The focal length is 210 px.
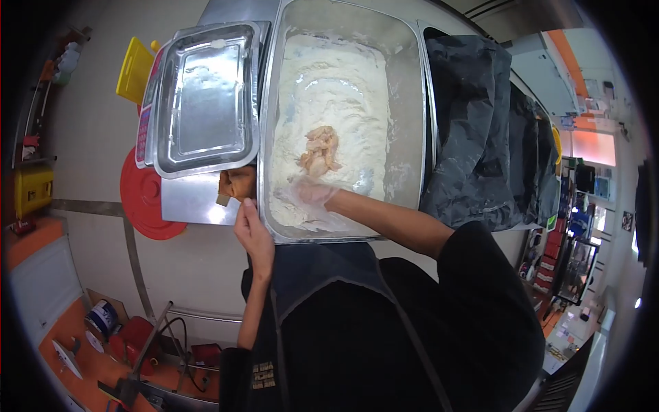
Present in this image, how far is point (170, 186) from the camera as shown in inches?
16.15

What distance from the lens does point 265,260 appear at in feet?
1.069

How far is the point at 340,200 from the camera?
379 mm

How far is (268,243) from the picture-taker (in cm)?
32.5

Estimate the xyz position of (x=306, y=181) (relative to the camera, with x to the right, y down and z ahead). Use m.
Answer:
(-0.045, -0.061, 0.408)

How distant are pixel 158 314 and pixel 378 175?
1.964m

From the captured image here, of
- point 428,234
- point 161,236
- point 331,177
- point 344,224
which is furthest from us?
point 161,236

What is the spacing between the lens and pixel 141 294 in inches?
45.40

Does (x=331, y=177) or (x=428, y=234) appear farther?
(x=331, y=177)

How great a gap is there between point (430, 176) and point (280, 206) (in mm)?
315

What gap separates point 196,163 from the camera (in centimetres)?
31.3

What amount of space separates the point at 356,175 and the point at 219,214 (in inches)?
13.83

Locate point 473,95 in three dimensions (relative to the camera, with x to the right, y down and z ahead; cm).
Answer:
(32.5, -26.6, 33.9)

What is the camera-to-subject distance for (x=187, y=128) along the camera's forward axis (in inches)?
12.07

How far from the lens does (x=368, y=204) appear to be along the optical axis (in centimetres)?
37.0

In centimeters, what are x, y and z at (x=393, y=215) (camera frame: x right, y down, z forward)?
(11.0, 0.4, 35.6)

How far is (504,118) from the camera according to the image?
1.405 feet

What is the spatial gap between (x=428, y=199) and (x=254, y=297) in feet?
1.236

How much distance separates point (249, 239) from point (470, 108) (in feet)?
1.689

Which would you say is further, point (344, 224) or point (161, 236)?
point (161, 236)

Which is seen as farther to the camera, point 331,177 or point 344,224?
point 331,177

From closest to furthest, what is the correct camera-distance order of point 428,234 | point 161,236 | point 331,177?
point 428,234, point 331,177, point 161,236

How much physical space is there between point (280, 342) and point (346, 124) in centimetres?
47.3
